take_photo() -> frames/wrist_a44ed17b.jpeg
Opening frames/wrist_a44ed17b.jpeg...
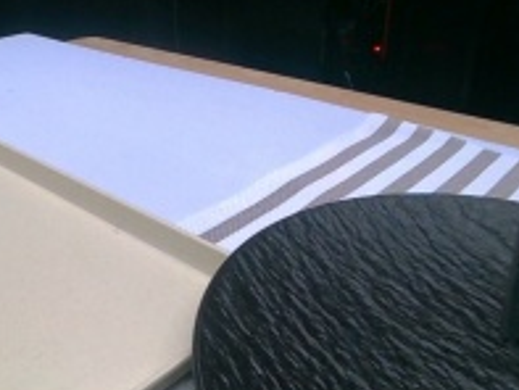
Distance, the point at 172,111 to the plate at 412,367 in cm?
approx. 30.8 cm

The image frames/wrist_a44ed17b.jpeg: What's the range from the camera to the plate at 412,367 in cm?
approx. 20.5 cm

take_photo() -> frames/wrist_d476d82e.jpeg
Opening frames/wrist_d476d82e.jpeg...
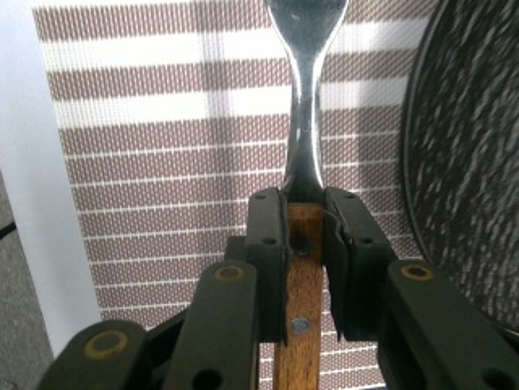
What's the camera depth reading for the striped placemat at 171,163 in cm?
approx. 15.9 cm

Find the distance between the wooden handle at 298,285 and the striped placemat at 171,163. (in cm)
approx. 9.0 cm

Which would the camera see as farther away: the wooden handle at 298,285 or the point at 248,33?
the point at 248,33

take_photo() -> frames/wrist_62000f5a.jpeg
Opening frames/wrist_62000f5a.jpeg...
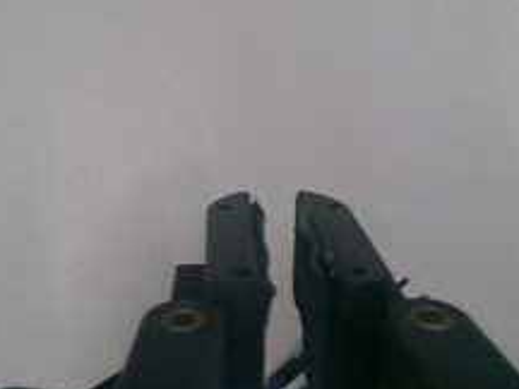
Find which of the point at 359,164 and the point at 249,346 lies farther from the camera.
the point at 359,164

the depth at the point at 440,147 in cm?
approx. 16.0 cm

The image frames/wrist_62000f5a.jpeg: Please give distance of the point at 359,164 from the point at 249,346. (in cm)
approx. 9.4 cm

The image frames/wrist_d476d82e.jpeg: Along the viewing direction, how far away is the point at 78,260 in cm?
approx. 17.2 cm

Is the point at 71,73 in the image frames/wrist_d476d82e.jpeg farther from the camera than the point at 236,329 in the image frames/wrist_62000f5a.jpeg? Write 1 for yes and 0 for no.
1

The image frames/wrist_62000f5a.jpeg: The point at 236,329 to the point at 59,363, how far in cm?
approx. 7.7 cm

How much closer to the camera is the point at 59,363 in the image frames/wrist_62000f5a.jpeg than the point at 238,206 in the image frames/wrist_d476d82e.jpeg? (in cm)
3.9 cm

